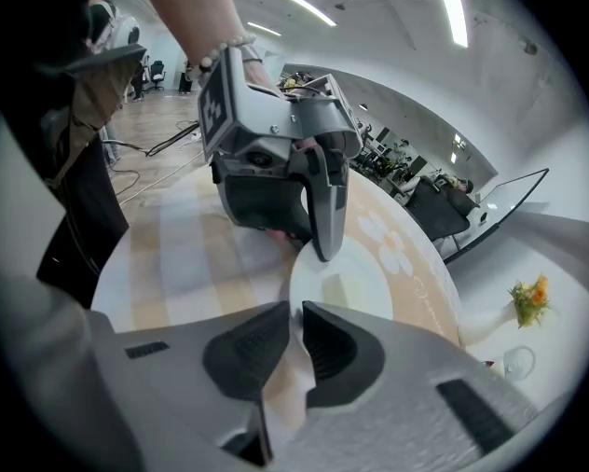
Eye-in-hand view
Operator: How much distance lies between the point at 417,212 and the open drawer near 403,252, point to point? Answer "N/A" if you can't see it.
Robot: N/A
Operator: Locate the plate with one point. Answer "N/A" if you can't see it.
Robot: 369,278
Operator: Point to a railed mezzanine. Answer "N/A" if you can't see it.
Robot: N/A
